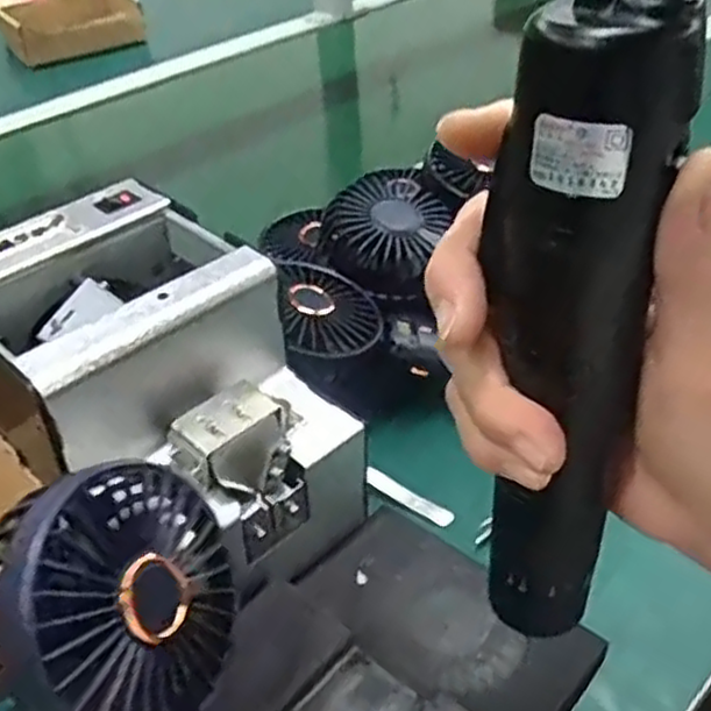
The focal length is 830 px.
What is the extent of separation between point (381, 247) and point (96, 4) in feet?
2.65

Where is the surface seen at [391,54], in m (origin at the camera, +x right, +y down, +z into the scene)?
(0.054, -0.455, 1.259)

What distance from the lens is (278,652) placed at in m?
0.36

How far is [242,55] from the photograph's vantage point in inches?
46.12

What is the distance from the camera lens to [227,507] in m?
0.36

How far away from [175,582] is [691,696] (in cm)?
22.9

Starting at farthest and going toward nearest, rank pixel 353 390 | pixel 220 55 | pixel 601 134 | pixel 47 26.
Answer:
pixel 220 55
pixel 47 26
pixel 353 390
pixel 601 134

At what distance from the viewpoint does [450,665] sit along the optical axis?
375 millimetres

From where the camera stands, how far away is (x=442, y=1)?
1193 millimetres

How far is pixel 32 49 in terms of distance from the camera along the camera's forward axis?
1.06m

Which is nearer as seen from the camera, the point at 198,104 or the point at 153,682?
the point at 153,682

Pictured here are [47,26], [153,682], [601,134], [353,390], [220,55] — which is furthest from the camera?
[220,55]

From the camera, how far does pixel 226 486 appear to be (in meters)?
0.36

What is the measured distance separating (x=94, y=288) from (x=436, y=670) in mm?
238

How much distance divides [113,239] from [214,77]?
84.5 centimetres

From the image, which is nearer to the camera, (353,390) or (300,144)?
(353,390)

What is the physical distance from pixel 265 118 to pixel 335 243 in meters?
0.72

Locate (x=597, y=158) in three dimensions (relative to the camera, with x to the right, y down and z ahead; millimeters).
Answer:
(53, -43, 185)

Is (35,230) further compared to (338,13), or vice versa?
(338,13)

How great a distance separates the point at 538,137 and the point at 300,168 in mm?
1070

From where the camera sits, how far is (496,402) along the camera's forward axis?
0.22 meters

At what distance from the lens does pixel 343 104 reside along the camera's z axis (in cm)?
124.2

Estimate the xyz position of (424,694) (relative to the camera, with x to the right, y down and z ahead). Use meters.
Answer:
(0.029, 0.145, 0.355)
